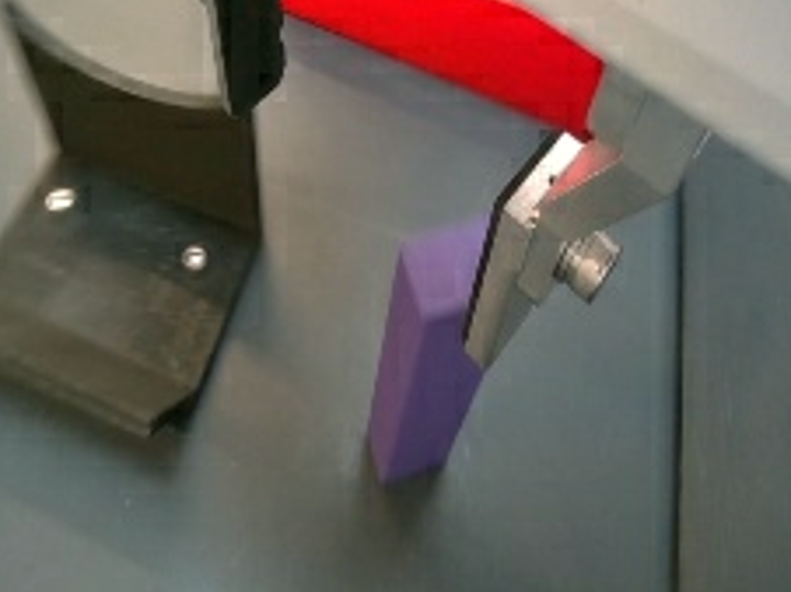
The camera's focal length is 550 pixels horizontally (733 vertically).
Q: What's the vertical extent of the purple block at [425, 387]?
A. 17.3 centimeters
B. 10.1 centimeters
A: B. 10.1 centimeters
